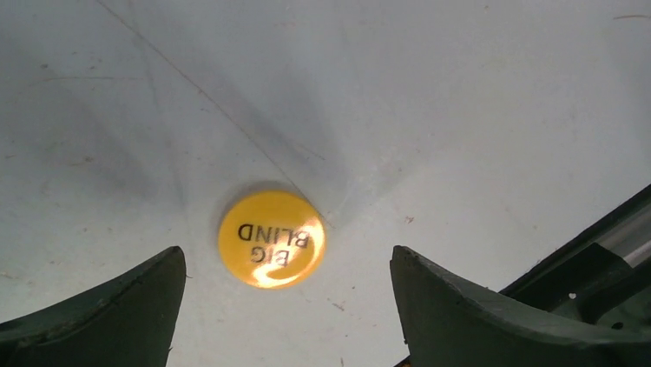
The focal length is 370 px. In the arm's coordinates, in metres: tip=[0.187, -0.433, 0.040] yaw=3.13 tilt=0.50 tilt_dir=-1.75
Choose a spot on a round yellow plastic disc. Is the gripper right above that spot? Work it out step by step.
Round yellow plastic disc: at (272, 230)
Going straight down, the gripper lands at: (283, 230)
Error right in the picture: about -0.005 m
Error up in the picture: about 0.000 m
Picture right, in the arm's axes = (cos(yaw), sin(yaw)) = (cos(3.13), sin(3.13)) = (-1.000, 0.012)
Picture up, in the arm's axes = (-sin(yaw), cos(yaw)) = (-0.012, -1.000)
Move = error right * picture right + error up * picture up = -0.005 * (-1.000, 0.012) + 0.000 * (-0.012, -1.000) = (0.005, 0.000) m
Target = tip + move = (0.187, -0.433) + (0.005, 0.000) = (0.192, -0.433) m
Distance to move = sqrt(0.005^2 + 0.000^2) = 0.005 m
Lined up (within 0.02 m)? 0.005 < 0.02, so yes
